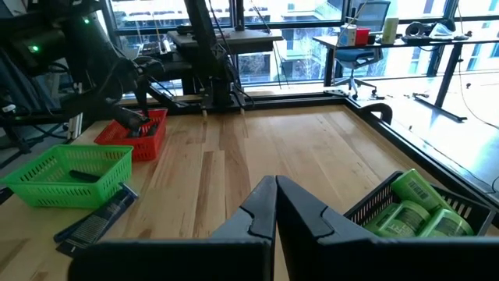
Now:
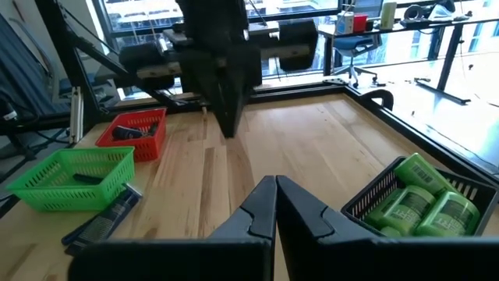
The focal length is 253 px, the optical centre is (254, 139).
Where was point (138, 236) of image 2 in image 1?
[132, 237]
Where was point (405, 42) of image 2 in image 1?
[405, 57]
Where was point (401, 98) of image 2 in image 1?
[400, 112]
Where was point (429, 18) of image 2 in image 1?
[430, 35]
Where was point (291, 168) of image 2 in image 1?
[288, 176]
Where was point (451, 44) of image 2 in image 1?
[450, 62]
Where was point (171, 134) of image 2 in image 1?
[170, 136]
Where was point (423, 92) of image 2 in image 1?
[421, 107]
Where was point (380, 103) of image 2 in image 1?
[379, 117]
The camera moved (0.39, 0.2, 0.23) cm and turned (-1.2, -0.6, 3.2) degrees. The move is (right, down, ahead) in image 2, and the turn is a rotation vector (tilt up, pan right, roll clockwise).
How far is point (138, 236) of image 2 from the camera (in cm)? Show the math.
Same point in image 1: (132, 237)
Lens distortion: small
Corrected for the turn = (132, 237) rotated by (1.2, 0.6, -3.2) degrees = (142, 237)
Disparity in x = 142 − 138 = 4 px, too small to triangulate
Estimated depth ≈ 33.9 cm
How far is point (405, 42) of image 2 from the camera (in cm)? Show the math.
Same point in image 1: (405, 57)
Lens distortion: small
Corrected for the turn = (405, 57) rotated by (1.2, 0.6, -3.2) degrees = (405, 42)
Disparity in x = 405 − 405 = 0 px, too small to triangulate
Estimated depth ≈ 356.7 cm
